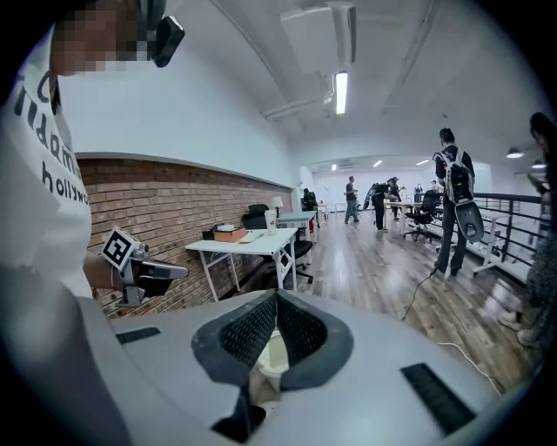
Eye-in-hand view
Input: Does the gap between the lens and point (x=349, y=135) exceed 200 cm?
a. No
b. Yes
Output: b.
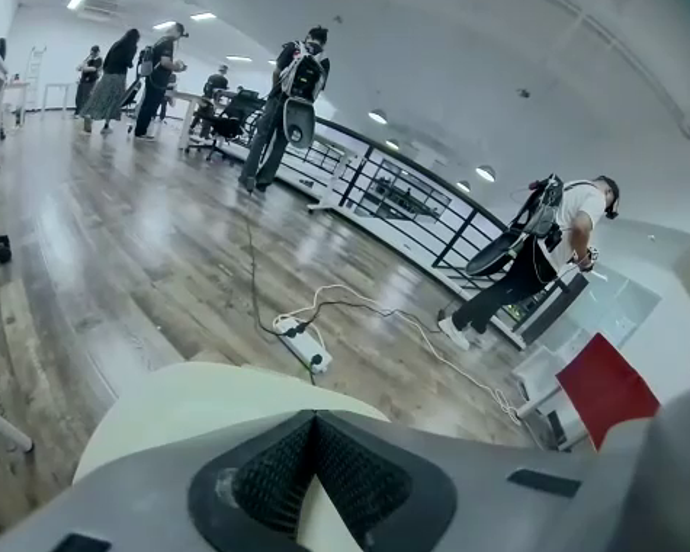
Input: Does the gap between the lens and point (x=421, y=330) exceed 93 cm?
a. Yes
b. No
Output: a.
